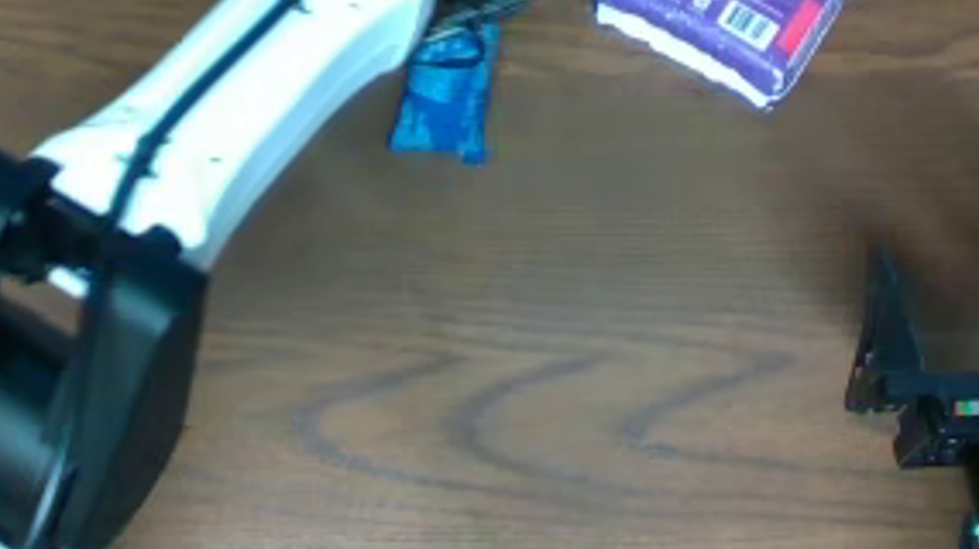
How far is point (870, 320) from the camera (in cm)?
75.7
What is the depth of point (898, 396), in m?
0.71
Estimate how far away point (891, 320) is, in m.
0.72
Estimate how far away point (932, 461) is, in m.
0.74
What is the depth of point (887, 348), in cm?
70.9
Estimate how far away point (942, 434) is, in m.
0.70
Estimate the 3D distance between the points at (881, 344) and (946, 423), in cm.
4.4
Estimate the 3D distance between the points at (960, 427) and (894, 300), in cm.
6.8
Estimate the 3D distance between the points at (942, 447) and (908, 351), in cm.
5.1
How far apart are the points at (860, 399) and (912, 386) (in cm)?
3.7
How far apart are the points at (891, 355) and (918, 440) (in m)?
0.04
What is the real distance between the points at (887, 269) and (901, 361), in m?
0.06
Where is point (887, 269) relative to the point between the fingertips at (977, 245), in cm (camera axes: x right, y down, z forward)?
-4.9, 1.0, -1.8
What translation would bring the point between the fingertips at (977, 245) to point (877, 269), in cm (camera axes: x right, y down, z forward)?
-5.2, 1.1, -1.1
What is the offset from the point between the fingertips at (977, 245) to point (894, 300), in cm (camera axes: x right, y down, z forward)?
-5.0, 2.4, -3.2
